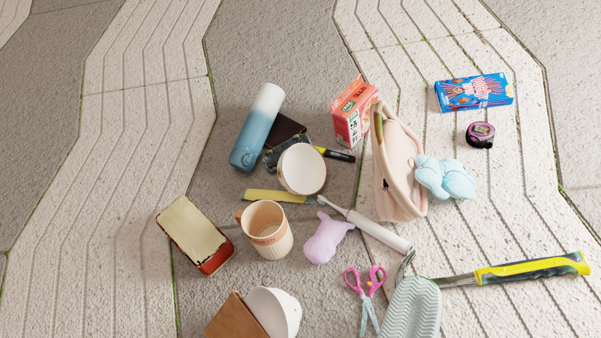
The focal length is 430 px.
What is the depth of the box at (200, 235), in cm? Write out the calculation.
Edge pixels: (166, 206), (222, 265)
Physical span ≈ 16.8 cm
Span in pixels = √((222 - 166)² + (265 - 206)²) = 81 px
Depth = focal length · physical span / span in pixels = 430 · 16.8 / 81 = 89.2 cm
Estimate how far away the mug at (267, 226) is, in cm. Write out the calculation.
Edge pixels: (251, 203), (287, 254)
Physical span ≈ 12.3 cm
Span in pixels = √((287 - 251)² + (254 - 203)²) = 62 px
Depth = focal length · physical span / span in pixels = 430 · 12.3 / 62 = 85.3 cm
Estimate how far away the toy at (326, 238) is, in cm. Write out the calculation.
Edge pixels: (335, 220), (317, 265)
Physical span ≈ 9.5 cm
Span in pixels = √((335 - 317)² + (265 - 220)²) = 48 px
Depth = focal length · physical span / span in pixels = 430 · 9.5 / 48 = 85.1 cm
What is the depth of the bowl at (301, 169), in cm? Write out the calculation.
Edge pixels: (302, 142), (302, 196)
Physical span ≈ 11.5 cm
Span in pixels = 196 - 142 = 54 px
Depth = focal length · physical span / span in pixels = 430 · 11.5 / 54 = 91.6 cm
